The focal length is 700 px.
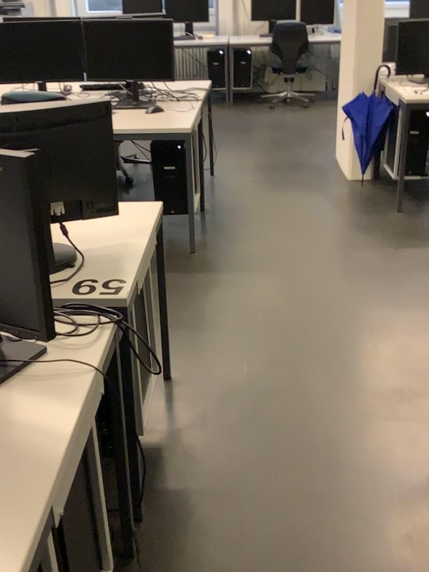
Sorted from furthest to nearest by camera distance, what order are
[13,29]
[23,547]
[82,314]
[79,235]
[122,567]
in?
[13,29], [79,235], [122,567], [82,314], [23,547]

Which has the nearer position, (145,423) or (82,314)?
(82,314)

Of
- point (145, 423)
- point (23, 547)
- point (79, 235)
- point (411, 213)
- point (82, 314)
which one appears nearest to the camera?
point (23, 547)

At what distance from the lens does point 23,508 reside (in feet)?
3.62

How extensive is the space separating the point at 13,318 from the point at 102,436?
1.86 ft

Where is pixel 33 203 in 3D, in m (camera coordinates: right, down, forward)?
(-0.33, -0.15, 1.25)

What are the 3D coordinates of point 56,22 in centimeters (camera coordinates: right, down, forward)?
(-96, -160, 413)

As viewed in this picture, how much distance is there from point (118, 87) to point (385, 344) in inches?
91.3

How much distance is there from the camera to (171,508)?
84.1 inches

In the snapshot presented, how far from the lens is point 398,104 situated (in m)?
4.66

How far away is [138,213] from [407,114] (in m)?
2.85

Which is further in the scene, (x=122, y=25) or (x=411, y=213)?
(x=411, y=213)

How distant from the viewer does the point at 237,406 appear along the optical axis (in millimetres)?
2606

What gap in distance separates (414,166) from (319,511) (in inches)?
124

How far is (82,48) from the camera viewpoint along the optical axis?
4123mm

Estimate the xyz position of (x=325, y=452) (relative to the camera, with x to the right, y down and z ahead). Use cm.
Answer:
(37, 55, 235)

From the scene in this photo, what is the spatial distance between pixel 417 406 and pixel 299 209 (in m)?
2.29

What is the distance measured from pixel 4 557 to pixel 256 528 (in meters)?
1.16

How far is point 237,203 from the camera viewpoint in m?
4.79

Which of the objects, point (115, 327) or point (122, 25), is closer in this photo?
point (115, 327)

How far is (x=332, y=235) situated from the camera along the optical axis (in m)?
4.16

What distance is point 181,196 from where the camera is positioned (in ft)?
13.4

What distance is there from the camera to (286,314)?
128 inches
